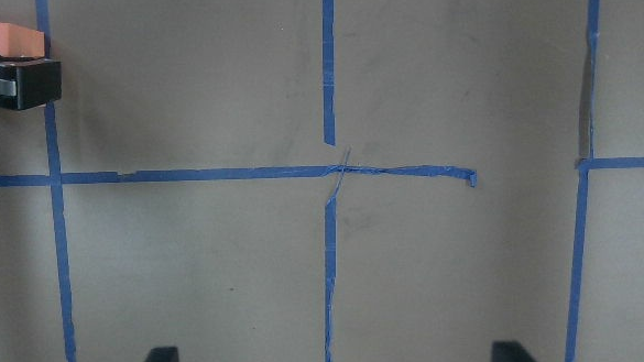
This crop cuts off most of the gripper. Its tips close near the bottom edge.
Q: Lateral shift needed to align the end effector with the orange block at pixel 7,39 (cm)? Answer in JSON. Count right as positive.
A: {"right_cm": -22.5}
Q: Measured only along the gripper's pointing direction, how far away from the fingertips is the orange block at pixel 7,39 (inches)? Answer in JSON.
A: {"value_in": 9.0}
